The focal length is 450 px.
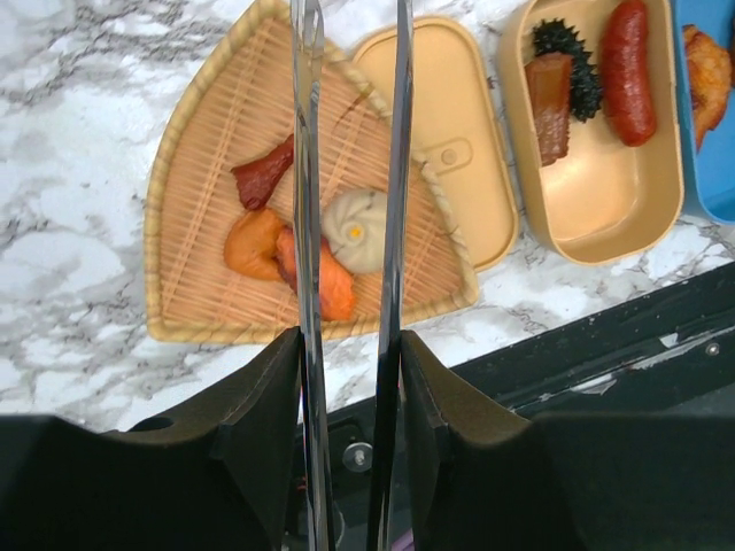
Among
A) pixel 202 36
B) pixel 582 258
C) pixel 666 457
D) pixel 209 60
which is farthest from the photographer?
pixel 582 258

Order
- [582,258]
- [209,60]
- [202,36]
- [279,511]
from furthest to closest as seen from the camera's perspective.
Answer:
[582,258] > [202,36] > [209,60] > [279,511]

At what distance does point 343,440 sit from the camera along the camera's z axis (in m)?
0.394

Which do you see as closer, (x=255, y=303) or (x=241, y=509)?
(x=241, y=509)

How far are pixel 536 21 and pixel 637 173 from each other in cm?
14.0

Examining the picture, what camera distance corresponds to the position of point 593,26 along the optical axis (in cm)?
31.2

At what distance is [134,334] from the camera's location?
0.350 m

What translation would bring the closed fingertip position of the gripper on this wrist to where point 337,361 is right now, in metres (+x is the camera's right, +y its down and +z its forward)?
(-0.022, 0.048, 0.226)

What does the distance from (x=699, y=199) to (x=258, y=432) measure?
1.183ft

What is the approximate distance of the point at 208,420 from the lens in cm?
7.5

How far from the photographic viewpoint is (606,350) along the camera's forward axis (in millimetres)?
403

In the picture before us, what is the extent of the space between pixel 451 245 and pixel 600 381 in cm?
22.0

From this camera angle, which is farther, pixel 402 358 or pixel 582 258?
pixel 582 258

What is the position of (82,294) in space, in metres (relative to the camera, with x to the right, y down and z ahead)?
(-0.218, 0.010, 0.336)

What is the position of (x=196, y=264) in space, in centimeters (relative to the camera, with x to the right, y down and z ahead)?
(-12.4, -1.2, 31.8)

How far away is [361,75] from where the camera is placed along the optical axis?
278 mm

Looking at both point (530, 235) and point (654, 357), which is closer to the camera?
point (530, 235)

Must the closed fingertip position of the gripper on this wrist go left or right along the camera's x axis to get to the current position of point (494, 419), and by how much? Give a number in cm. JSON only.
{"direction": "right", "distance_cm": 2.7}

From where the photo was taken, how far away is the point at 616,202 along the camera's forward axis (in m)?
0.356

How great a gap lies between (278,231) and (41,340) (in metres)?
0.207

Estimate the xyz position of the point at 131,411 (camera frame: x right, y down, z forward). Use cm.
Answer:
(-19.8, 10.8, 36.9)

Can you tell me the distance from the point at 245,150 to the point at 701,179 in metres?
0.354

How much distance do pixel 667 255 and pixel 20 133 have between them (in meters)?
0.502

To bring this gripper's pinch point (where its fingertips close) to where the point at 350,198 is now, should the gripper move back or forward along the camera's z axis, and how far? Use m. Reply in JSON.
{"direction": "forward", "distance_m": 0.153}

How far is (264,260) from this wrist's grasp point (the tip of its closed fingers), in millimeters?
181

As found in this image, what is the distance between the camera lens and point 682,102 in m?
0.301

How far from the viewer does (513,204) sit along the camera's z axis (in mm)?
340
